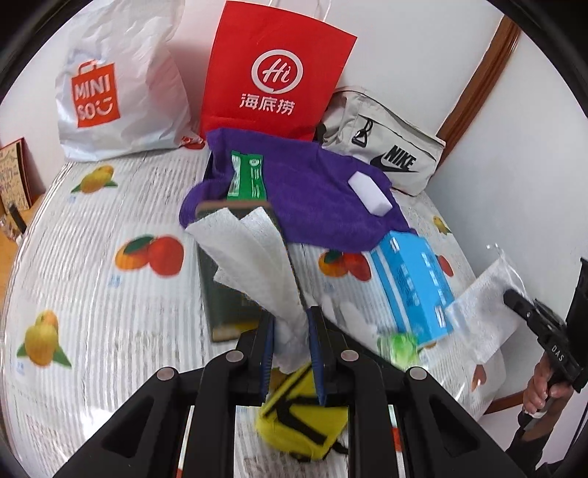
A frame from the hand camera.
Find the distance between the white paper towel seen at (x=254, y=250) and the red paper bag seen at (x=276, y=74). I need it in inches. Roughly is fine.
14 in
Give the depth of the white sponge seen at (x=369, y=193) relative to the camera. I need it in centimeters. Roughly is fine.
37 cm
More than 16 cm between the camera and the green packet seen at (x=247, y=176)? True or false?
true
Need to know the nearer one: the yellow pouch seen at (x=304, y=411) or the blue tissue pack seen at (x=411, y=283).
the yellow pouch
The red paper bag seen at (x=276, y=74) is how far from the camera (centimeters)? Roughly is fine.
28 cm
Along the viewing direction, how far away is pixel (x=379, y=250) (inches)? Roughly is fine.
12 in
